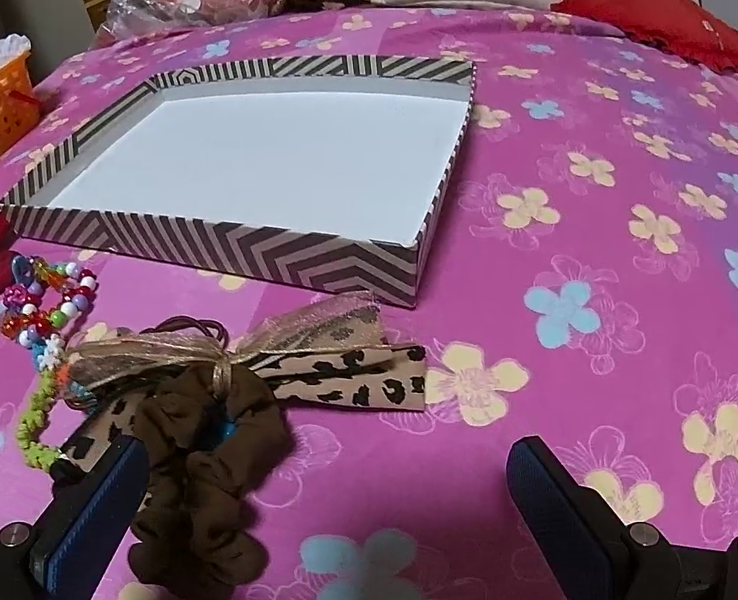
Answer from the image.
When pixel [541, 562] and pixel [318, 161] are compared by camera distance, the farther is pixel [318, 161].
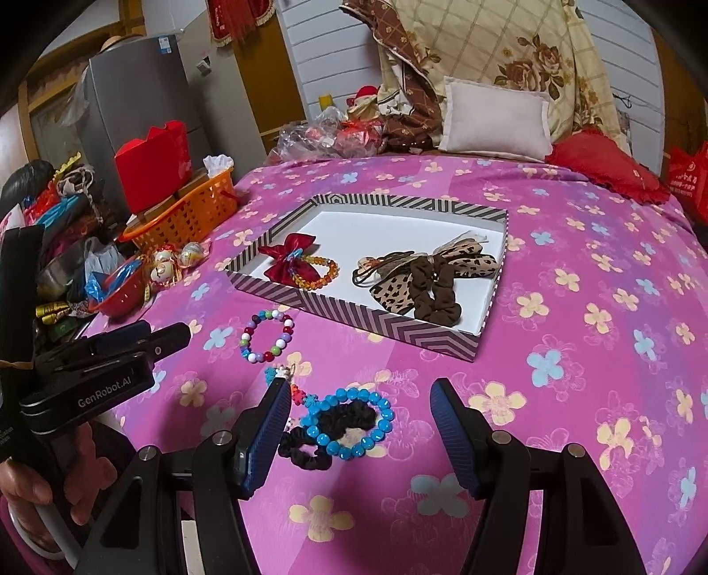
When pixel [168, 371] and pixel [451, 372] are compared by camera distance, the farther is pixel [168, 371].
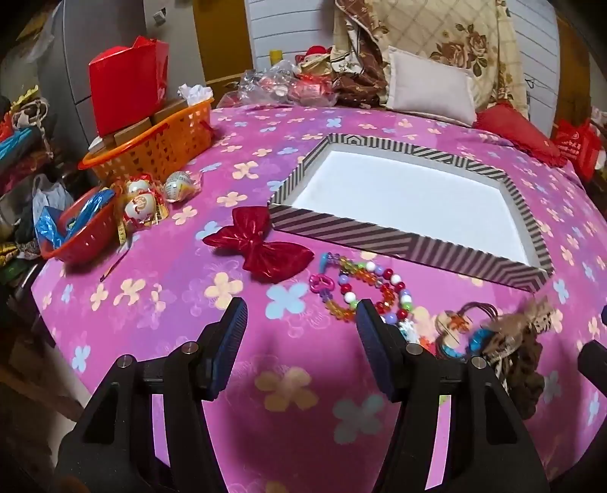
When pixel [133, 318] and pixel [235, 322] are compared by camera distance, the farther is pixel [133, 318].
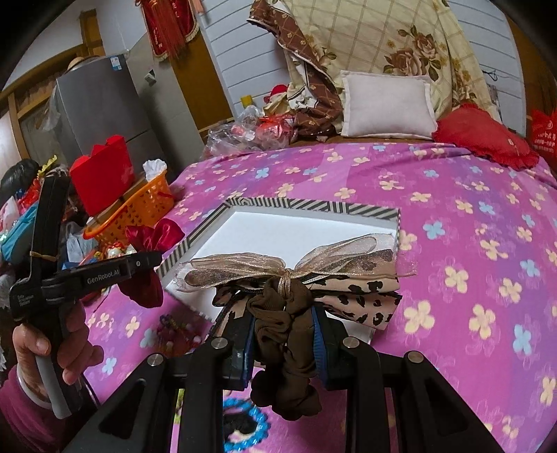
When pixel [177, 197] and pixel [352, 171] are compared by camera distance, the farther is pixel [177, 197].
